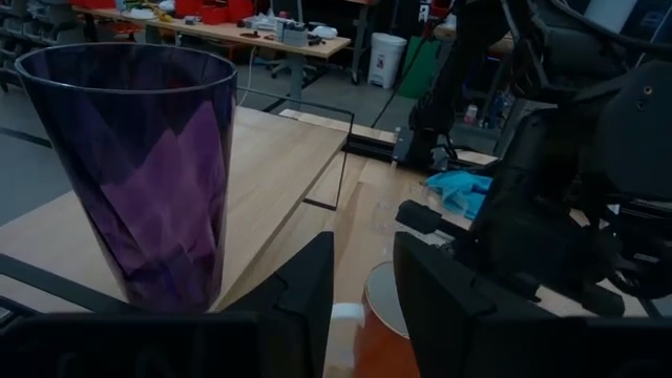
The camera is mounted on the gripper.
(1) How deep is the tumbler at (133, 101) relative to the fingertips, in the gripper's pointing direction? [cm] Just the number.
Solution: 5
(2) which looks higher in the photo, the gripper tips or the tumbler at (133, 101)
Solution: the tumbler at (133, 101)
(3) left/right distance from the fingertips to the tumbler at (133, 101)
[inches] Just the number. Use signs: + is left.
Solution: 4
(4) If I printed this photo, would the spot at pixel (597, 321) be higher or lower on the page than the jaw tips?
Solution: lower
